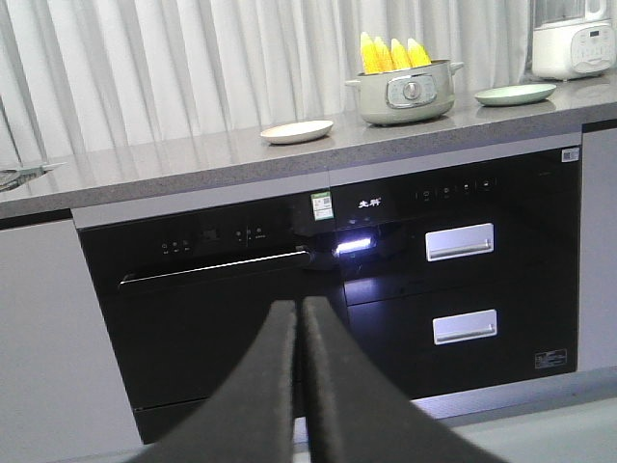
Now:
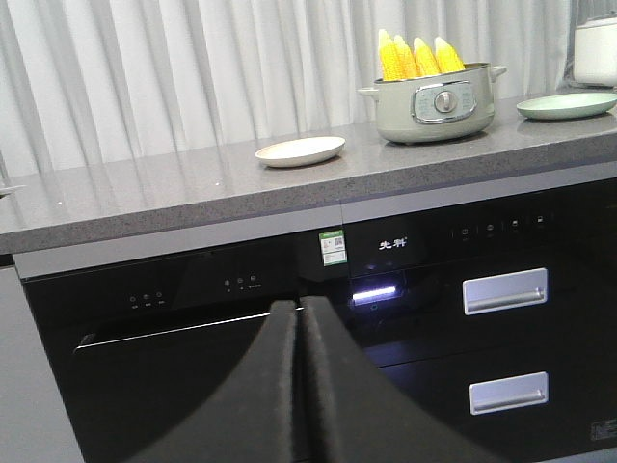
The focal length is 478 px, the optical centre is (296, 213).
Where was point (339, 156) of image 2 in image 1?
[328, 135]
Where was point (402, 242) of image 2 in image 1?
[377, 202]
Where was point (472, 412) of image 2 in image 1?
[436, 342]
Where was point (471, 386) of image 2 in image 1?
[434, 320]
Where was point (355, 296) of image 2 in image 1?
[339, 246]
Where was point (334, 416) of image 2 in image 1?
on the gripper
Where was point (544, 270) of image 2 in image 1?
[490, 225]
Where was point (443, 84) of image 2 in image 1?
[411, 76]
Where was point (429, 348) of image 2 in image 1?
[399, 289]
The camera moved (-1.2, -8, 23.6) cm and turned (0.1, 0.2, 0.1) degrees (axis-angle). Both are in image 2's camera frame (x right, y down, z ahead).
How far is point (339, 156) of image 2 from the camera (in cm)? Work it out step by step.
Match in image 1: (328, 135)
Lens distortion: small
Without the rotation = (328, 135) rotated by (-0.1, -0.2, -0.1) degrees = (326, 136)
Parallax in y = 136 - 156 = -20 px
Pixels from centre = 136 - 213 = -77 px
Depth = (focal length × move down - pixels from centre × move ahead) / parallax = (478 × (-8) - (-77) × 23.6) / (-20) = (-3824 - (-1817.2)) / (-20) = -2006.8 / (-20) = 100.3 cm
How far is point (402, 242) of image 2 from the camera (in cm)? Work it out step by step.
Match in image 1: (377, 202)
Lens distortion: small
Without the rotation = (377, 202) rotated by (-0.1, -0.2, -0.1) degrees = (375, 203)
Parallax in y = 203 - 242 = -39 px
Pixels from centre = 203 - 213 = -10 px
Depth = (focal length × move down - pixels from centre × move ahead) / parallax = (478 × (-8) - (-10) × 23.6) / (-39) = (-3824 - (-236)) / (-39) = -3588 / (-39) = 92.0 cm
